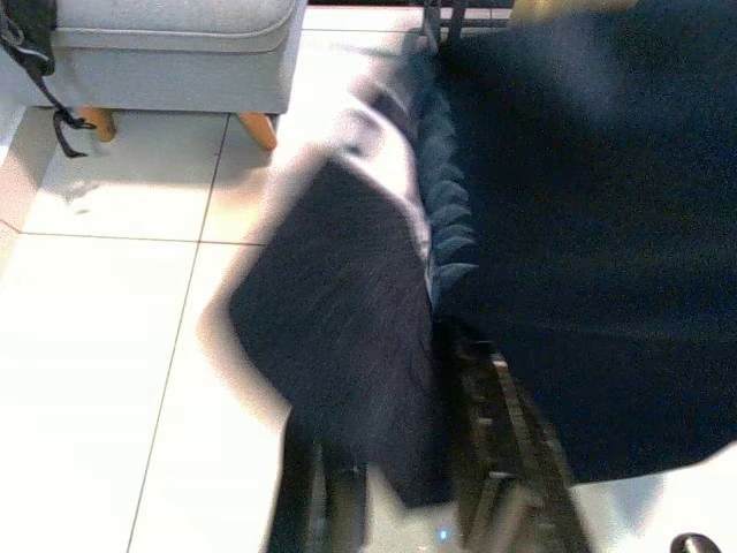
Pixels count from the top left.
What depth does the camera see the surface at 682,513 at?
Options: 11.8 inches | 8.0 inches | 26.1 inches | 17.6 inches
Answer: 26.1 inches
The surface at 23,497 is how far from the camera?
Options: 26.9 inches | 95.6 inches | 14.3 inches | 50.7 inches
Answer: 26.9 inches
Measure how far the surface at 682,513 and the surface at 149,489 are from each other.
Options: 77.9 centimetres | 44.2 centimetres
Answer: 77.9 centimetres
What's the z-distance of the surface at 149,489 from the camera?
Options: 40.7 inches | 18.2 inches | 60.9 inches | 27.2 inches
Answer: 27.2 inches
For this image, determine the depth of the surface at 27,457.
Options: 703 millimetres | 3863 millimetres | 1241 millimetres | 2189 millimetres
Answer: 703 millimetres
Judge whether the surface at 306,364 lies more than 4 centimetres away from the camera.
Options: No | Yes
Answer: Yes
